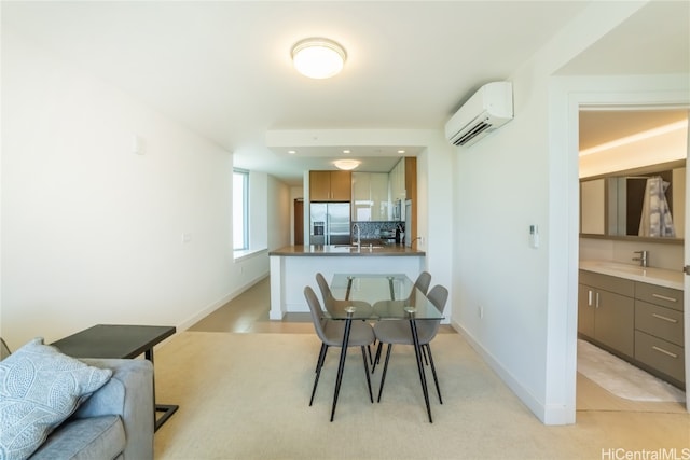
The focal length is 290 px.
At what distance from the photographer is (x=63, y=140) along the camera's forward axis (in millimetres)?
2025

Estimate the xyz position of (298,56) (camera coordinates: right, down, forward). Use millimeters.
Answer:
(-300, -1109, 1861)

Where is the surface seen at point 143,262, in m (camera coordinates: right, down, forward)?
(-1.95, 0.31, 2.83)

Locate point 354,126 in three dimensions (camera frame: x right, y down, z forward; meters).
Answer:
(0.11, -1.24, 3.48)

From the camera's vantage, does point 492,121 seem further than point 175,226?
No

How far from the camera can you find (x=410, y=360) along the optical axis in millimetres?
2678

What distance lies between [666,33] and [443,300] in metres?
1.85

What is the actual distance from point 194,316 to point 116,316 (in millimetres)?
1276

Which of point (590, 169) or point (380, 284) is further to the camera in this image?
point (590, 169)

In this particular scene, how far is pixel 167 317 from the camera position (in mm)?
3174

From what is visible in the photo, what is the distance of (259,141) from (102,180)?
2.10 meters

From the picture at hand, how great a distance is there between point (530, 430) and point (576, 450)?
0.22 meters

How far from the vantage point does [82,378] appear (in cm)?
117

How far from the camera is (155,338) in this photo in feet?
5.73

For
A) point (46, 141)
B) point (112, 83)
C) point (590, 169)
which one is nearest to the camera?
point (46, 141)

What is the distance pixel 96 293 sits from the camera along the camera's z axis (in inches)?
90.7

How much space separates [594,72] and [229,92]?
2.65m

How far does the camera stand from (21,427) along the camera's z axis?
3.30 ft

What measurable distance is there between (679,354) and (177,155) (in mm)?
4910

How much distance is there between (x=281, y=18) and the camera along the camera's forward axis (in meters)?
1.63

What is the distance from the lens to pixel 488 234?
2.60 meters

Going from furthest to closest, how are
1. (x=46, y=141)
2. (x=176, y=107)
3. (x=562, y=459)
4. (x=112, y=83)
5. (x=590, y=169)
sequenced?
(x=590, y=169)
(x=176, y=107)
(x=112, y=83)
(x=46, y=141)
(x=562, y=459)

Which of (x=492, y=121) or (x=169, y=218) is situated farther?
(x=169, y=218)
